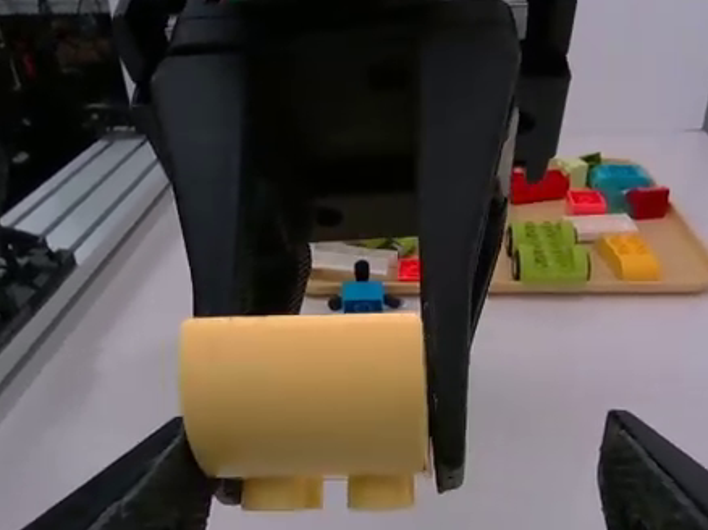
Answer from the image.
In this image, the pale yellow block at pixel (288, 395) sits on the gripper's left.
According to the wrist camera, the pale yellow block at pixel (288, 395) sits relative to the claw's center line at 2 cm up.
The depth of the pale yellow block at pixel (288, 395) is 8 cm.
